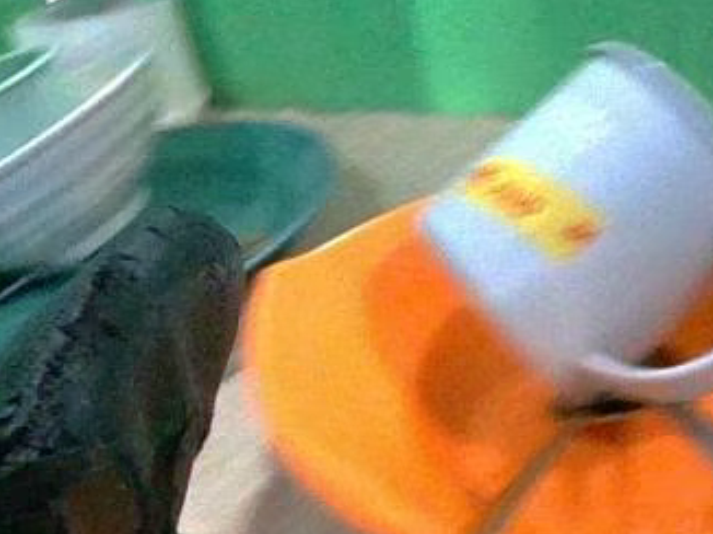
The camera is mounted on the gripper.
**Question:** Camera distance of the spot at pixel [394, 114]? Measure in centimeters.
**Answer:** 52.3

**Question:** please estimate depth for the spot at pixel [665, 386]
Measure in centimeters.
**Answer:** 21.2

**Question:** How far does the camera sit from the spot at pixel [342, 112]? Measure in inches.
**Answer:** 21.5

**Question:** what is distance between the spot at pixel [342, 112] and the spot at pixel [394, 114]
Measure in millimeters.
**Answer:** 40

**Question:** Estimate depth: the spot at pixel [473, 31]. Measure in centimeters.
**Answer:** 46.1

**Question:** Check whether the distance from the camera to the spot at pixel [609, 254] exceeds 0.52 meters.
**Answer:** no

